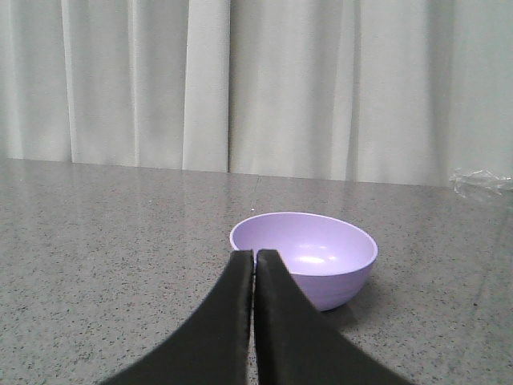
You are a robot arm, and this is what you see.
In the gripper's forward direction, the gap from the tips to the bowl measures 25 centimetres.
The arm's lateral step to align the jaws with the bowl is 8 centimetres to the right.
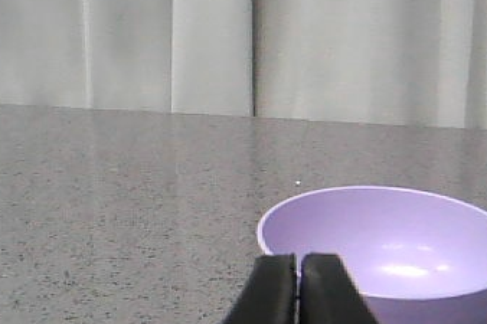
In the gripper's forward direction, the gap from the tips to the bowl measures 25 centimetres.
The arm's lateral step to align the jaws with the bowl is 8 centimetres to the right.
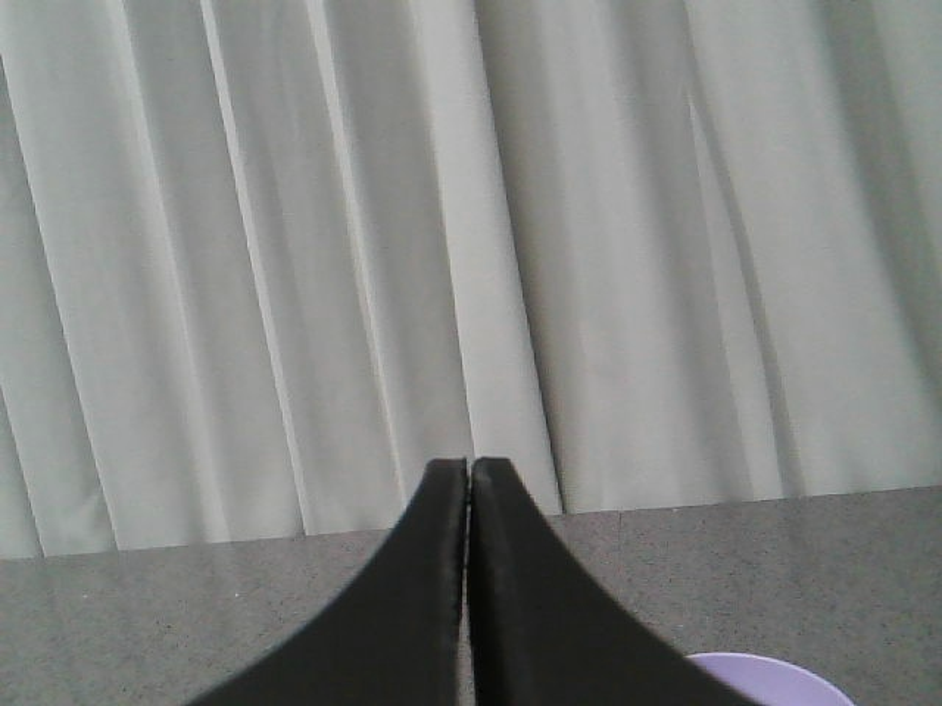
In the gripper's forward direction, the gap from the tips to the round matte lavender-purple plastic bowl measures 23 centimetres.
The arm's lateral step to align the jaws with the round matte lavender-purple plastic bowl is 18 centimetres to the right.
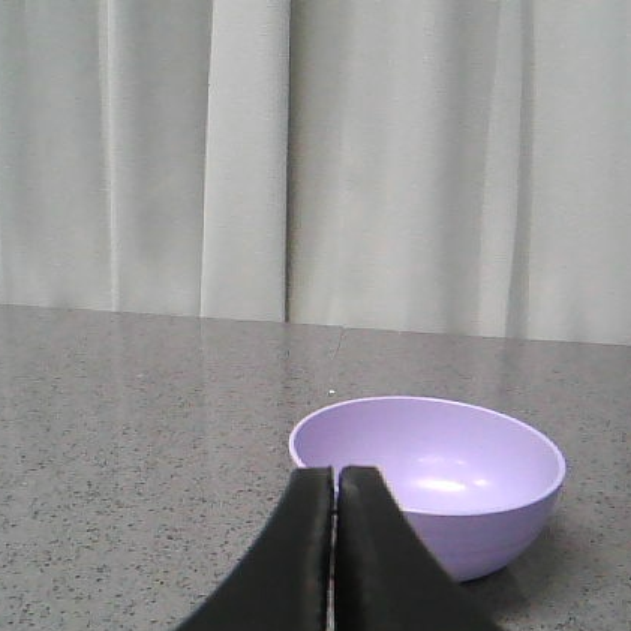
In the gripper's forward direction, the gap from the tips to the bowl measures 25 centimetres.
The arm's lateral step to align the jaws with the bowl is 8 centimetres to the right.
